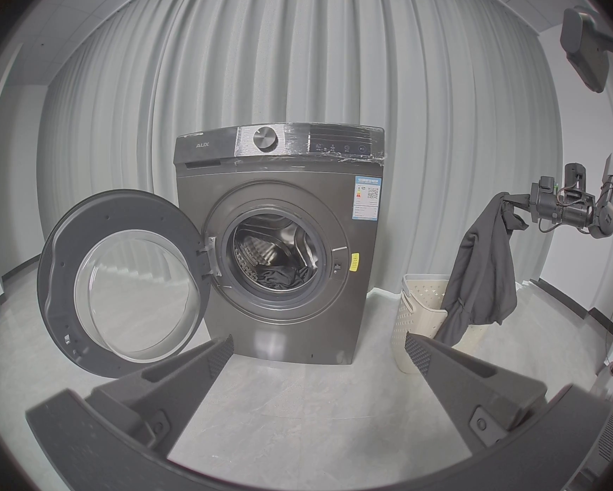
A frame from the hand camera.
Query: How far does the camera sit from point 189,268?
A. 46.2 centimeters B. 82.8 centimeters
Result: A
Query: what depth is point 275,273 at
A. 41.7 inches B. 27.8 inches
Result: B
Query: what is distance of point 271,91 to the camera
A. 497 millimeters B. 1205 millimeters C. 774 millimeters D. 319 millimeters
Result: C
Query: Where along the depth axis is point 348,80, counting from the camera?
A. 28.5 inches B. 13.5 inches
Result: A
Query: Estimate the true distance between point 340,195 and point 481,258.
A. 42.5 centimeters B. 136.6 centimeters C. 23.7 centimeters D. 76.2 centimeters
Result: A
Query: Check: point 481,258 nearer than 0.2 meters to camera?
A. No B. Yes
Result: A
